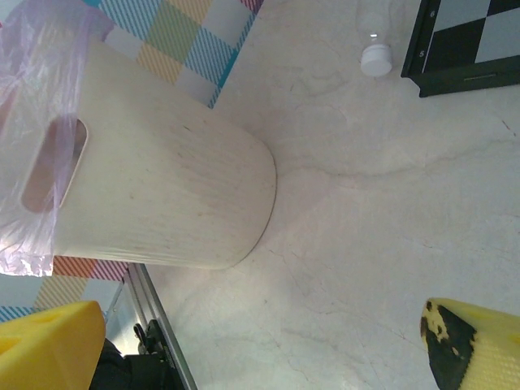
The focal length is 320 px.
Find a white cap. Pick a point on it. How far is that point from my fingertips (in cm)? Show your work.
Where the fingertips would meet: at (261, 316), depth: about 9.3 cm
White cap: at (376, 57), depth: about 32.6 cm
Forward = object depth - fingertip depth = 32.6 - 9.3 = 23.3 cm
Right of the fingertips: about 12.2 cm
Down from the fingertips: about -17.8 cm
Distance = sqrt(forward^2 + right^2 + down^2) = sqrt(23.3^2 + 12.2^2 + (-17.8)^2) = 31.8 cm
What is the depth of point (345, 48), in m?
0.418
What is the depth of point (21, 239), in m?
0.279
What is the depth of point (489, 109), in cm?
26.6
